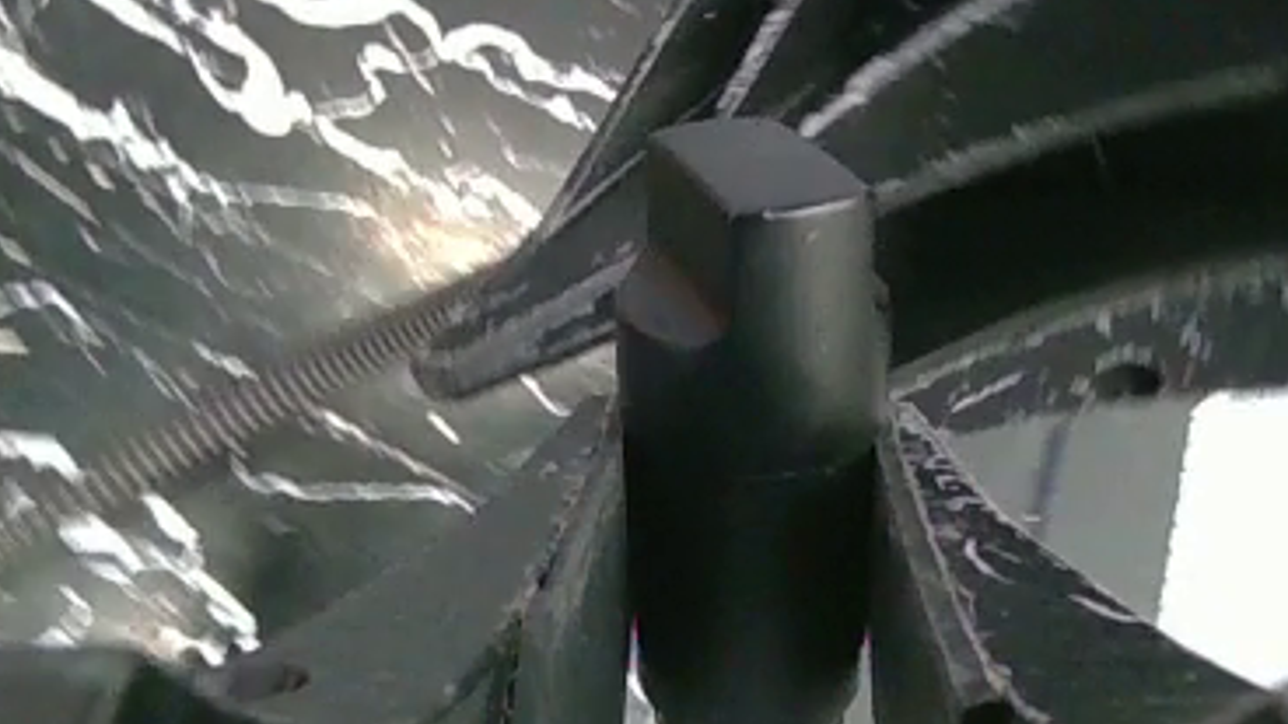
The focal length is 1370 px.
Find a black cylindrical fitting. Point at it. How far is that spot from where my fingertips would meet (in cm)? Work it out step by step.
Where the fingertips would meet: at (746, 438), depth ≈ 14.9 cm
Black cylindrical fitting: at (754, 351), depth ≈ 11.5 cm
Forward = object depth - fingertip depth = 11.5 - 14.9 = -3.4 cm
Right of the fingertips ≈ 0.1 cm
Down from the fingertips ≈ -1.2 cm
Total distance = √(forward² + right² + down²) = √((-3.4)² + 0.1² + (-1.2)²) = 3.6 cm
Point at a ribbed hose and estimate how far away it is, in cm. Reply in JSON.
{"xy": [187, 442], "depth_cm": 35.0}
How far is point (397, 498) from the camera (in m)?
0.370
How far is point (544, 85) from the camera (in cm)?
44.1
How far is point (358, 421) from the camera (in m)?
0.372
